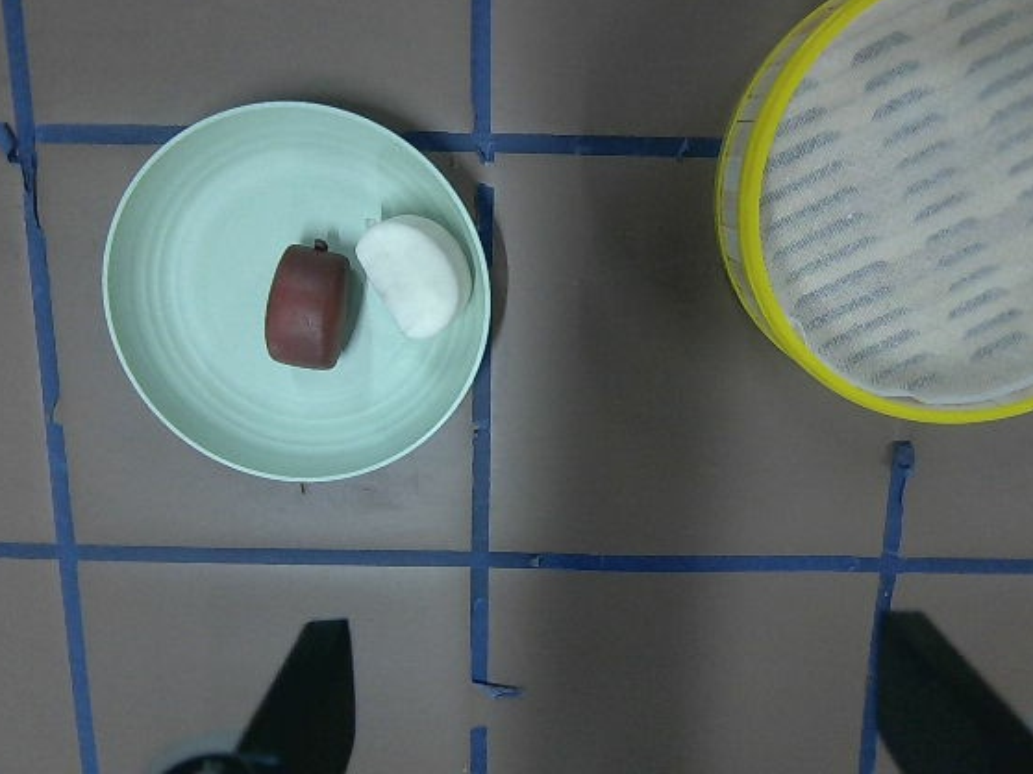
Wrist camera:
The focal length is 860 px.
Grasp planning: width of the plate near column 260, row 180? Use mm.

197mm

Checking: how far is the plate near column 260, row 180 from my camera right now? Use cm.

45.0cm

